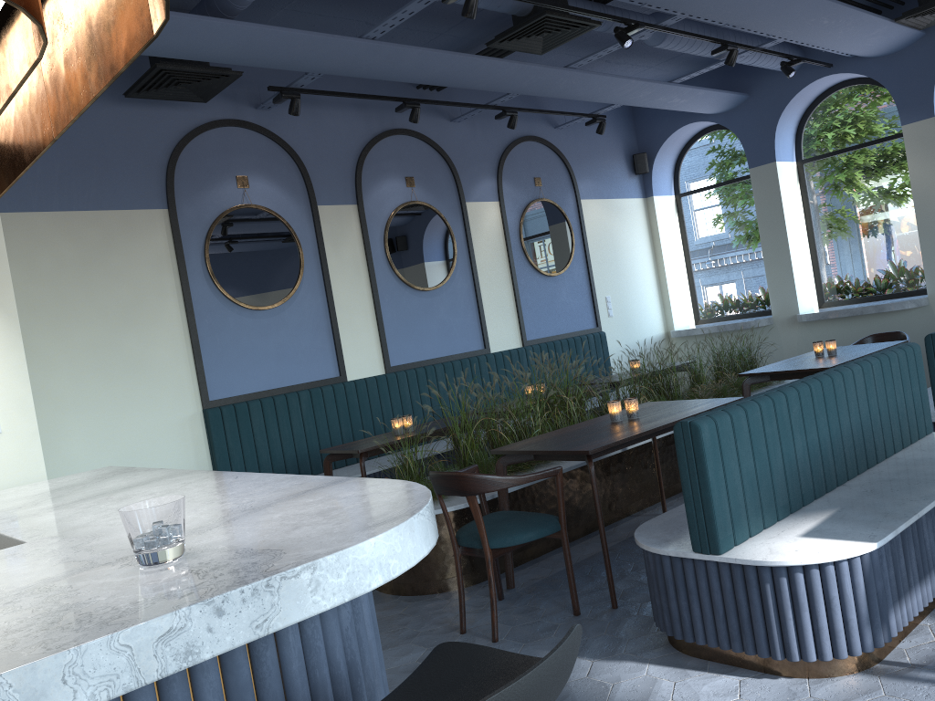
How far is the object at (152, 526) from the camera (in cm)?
140.9
